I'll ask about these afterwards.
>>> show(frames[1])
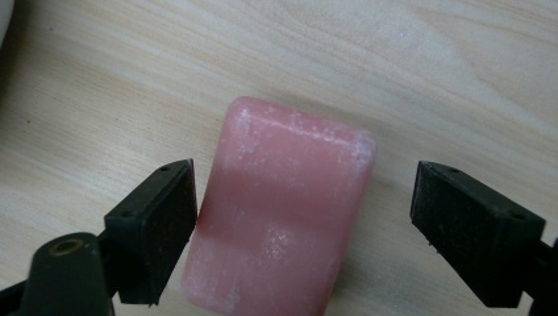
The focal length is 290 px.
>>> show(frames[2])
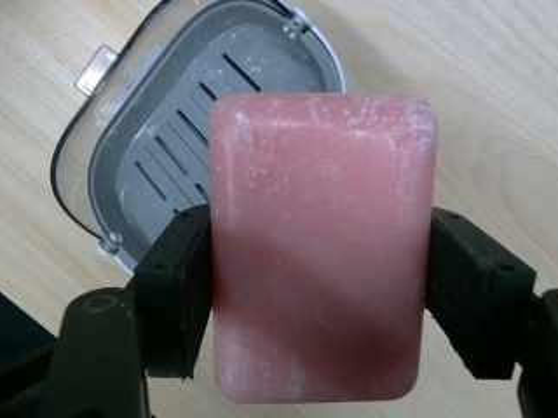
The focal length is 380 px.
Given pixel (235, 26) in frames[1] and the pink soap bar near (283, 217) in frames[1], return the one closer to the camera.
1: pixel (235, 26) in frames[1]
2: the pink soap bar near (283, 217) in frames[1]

2

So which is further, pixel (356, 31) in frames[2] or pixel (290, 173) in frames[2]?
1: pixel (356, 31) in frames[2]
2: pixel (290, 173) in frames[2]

1

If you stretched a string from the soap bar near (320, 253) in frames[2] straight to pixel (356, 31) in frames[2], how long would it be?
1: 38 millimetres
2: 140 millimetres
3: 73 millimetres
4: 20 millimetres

2

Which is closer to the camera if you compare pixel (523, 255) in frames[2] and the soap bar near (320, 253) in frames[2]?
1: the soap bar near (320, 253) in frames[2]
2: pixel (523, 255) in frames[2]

1

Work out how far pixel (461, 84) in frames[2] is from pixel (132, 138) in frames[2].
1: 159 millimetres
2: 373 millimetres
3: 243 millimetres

1

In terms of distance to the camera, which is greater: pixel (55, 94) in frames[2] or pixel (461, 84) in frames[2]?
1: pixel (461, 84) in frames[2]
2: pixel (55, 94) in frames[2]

2

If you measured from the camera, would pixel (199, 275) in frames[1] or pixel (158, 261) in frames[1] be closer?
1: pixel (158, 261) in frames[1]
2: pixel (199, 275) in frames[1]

1

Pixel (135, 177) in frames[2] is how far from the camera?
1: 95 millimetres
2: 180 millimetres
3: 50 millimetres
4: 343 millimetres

2

